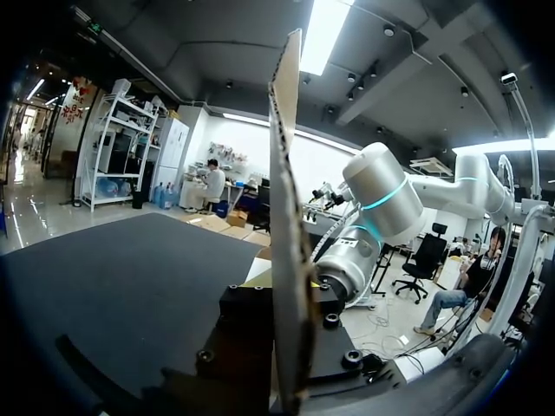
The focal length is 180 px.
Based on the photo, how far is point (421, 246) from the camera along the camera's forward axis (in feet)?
7.748

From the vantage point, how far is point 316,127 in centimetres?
434.9

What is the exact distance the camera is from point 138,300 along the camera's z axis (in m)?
0.207

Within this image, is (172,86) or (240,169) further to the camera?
(240,169)

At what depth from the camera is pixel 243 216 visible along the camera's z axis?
3.880 m

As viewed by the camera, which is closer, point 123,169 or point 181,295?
point 181,295

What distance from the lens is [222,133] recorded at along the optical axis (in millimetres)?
4843

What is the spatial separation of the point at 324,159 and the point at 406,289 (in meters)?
3.975

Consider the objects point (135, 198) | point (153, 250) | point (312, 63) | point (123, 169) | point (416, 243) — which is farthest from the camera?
point (416, 243)

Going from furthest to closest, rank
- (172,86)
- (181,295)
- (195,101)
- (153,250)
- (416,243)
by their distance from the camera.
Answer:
(416,243)
(195,101)
(172,86)
(153,250)
(181,295)

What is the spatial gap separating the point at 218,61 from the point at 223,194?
3.245 metres

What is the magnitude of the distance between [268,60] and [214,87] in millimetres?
2207

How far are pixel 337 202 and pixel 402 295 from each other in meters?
2.060

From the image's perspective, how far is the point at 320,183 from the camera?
5.057 m

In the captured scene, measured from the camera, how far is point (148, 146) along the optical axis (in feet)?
9.039

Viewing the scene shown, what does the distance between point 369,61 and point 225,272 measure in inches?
128.41

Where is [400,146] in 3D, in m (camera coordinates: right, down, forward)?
(3.610, -1.683, 4.420)

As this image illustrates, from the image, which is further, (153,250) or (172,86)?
(172,86)

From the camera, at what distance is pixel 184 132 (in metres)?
3.869

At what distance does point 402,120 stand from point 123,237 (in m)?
4.906

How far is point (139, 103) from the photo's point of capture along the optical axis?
2131 mm

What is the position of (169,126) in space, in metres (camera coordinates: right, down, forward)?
(-2.364, -1.647, 3.193)

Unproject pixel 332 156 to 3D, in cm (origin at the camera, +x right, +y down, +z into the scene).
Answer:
(155.8, -136.9, 507.8)
